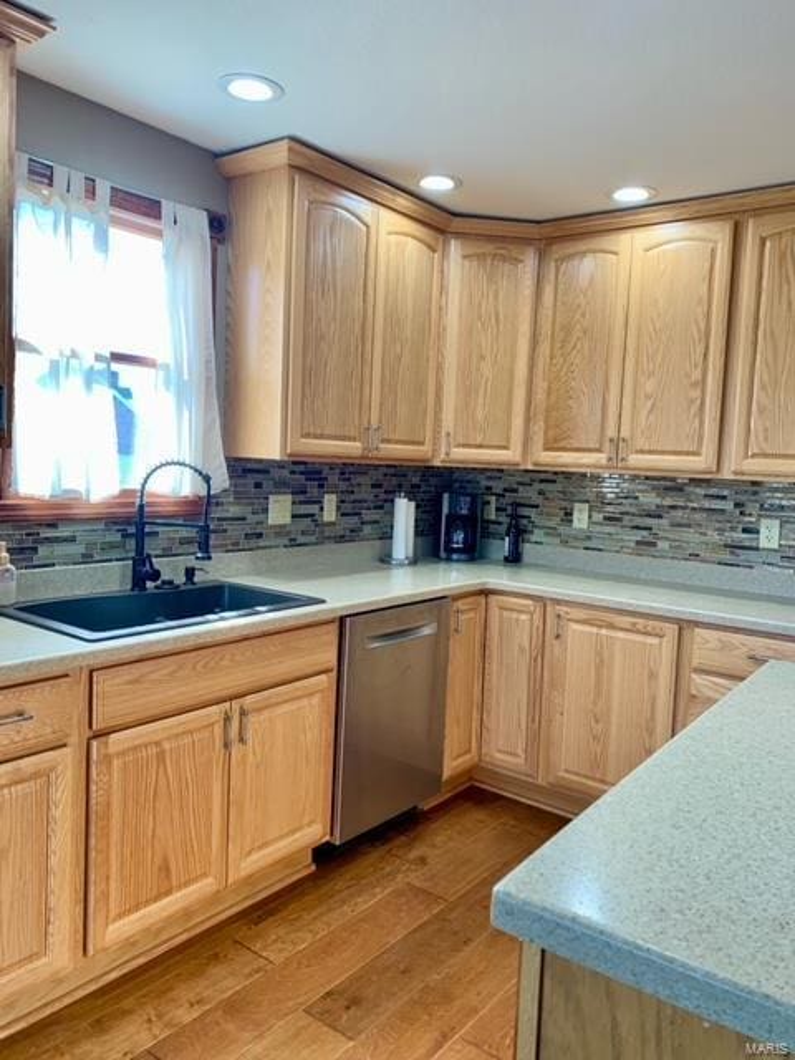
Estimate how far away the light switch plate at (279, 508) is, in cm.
295.4
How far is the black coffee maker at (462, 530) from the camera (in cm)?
353.7
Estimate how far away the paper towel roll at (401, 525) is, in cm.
330.5
